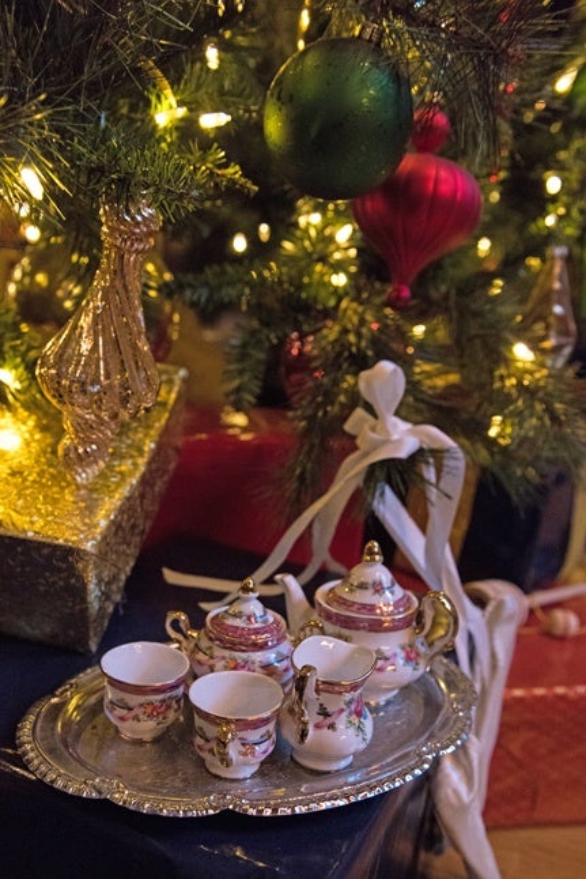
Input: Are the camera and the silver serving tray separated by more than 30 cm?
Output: yes
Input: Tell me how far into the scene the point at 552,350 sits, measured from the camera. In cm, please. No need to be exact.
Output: 111 cm
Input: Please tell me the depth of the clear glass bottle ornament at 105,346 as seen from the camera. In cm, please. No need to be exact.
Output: 84 cm
